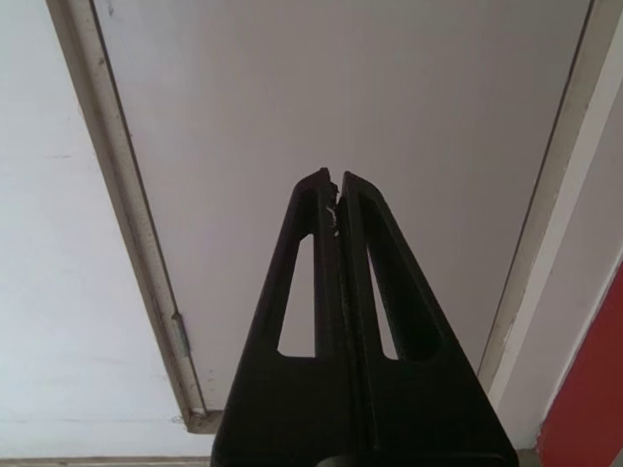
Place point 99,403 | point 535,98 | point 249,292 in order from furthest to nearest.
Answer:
1. point 99,403
2. point 249,292
3. point 535,98

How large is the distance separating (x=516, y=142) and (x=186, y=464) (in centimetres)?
87.8

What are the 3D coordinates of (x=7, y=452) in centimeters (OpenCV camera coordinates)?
(-60.7, 43.7, 108.8)

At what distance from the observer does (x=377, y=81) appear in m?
0.601

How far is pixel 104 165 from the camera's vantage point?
2.085ft

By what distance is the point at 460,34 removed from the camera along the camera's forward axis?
570mm

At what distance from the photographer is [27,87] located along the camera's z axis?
562mm

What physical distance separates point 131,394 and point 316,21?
704 mm

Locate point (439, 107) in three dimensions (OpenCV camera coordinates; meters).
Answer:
(0.143, -0.142, 0.626)

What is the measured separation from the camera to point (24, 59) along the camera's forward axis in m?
0.540

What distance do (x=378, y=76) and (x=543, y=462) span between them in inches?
31.17

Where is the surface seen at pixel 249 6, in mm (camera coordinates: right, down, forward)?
(-62, -227, 541)

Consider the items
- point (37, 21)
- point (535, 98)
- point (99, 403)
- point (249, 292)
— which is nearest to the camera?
point (37, 21)

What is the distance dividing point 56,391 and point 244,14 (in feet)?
2.399

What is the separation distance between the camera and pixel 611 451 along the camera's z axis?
2.581 feet

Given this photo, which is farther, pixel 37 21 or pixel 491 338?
pixel 491 338

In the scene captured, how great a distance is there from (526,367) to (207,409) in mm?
565

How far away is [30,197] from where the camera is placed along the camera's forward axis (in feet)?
2.152

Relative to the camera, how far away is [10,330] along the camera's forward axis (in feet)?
2.714

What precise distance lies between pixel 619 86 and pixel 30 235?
2.322 feet

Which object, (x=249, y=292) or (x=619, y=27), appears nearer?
(x=619, y=27)

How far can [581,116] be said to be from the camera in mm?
638

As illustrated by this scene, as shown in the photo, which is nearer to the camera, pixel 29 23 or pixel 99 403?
pixel 29 23
